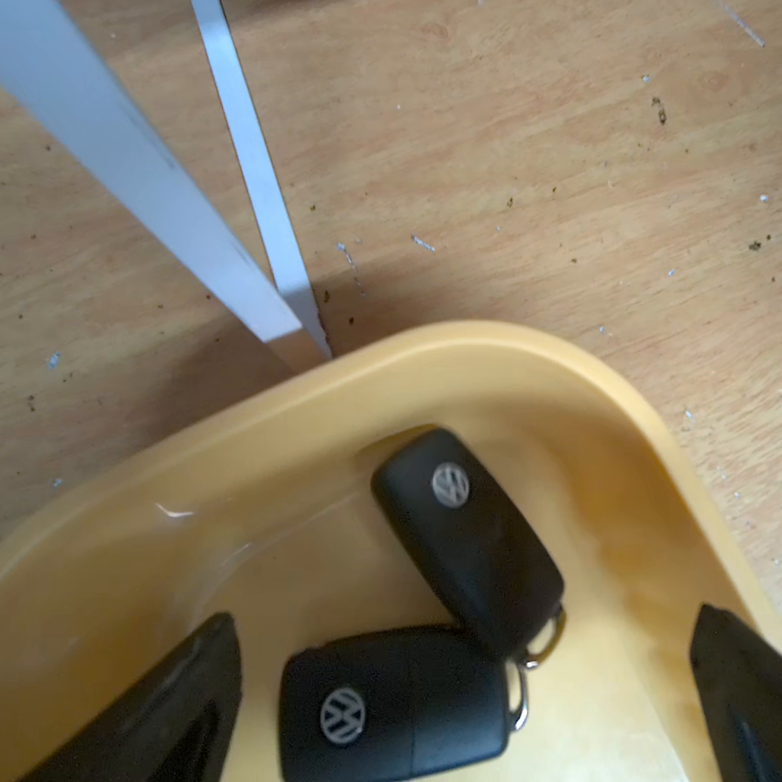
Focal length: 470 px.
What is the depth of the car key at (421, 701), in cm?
12.4
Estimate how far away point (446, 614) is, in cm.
14.7
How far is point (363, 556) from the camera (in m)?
0.152
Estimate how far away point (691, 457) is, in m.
0.167
